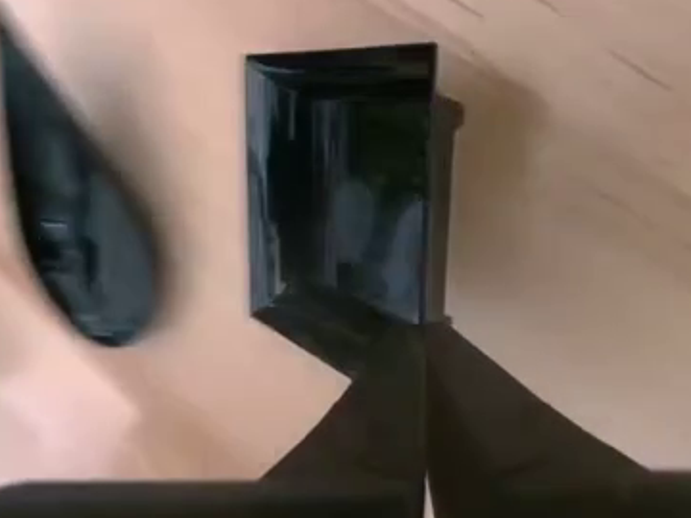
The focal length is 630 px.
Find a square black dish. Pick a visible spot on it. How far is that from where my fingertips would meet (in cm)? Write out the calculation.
Where the fingertips would meet: pixel (420, 350), depth ~ 10.9 cm
Square black dish: pixel (352, 121), depth ~ 12.1 cm
Forward = object depth - fingertip depth = 12.1 - 10.9 = 1.2 cm
Right of the fingertips ~ -1.2 cm
Down from the fingertips ~ -4.2 cm
Distance = sqrt(forward**2 + right**2 + down**2) = sqrt(1.2**2 + (-1.2)**2 + (-4.2)**2) = 4.5 cm
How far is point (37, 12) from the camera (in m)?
0.18
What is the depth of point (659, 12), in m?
0.12
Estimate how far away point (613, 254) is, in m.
0.13
